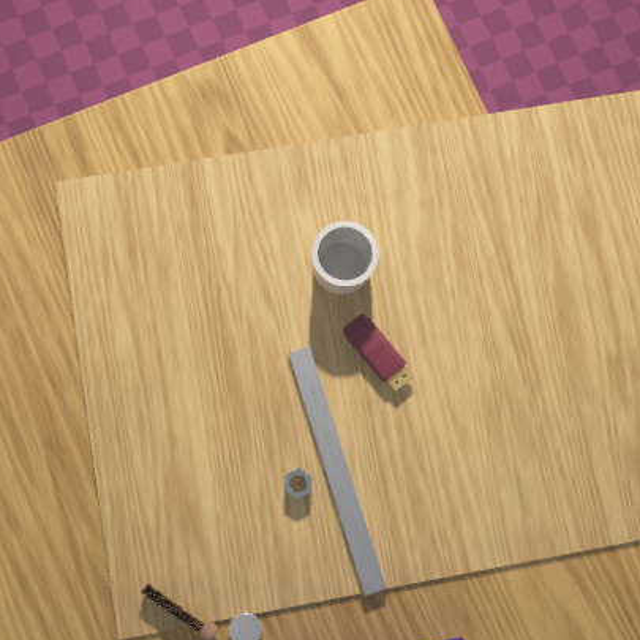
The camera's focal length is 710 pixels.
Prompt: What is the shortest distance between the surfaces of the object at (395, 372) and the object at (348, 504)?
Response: 2cm

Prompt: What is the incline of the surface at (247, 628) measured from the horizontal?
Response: 0 degrees

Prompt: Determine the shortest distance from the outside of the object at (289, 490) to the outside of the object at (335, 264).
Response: 11cm

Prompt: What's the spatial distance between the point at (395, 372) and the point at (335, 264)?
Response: 8cm

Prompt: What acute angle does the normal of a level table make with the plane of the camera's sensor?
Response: 80 degrees

